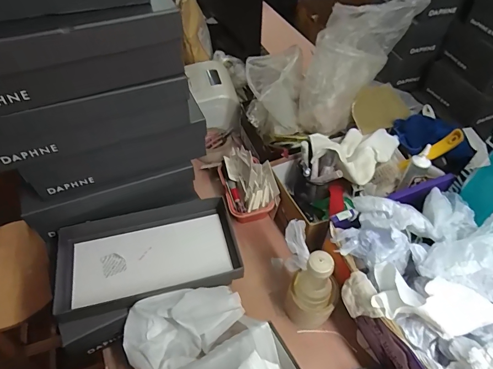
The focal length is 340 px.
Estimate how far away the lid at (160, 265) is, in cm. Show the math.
Edge pixels: (55, 277), (234, 235)
Physical size ≈ 32.6 cm
Size in the image = √((234 − 55)² + (277 − 235)²) = 184 px
Distance = focal length × physical size ÷ size in the image = 340 × 32.6 ÷ 184 = 60.2 cm
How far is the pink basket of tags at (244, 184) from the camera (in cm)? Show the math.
Edge pixels: (238, 146), (259, 219)
Physical size ≈ 17.3 cm
Size in the image = √((259 − 238)² + (219 − 146)²) = 76 px
Distance = focal length × physical size ÷ size in the image = 340 × 17.3 ÷ 76 = 77.4 cm
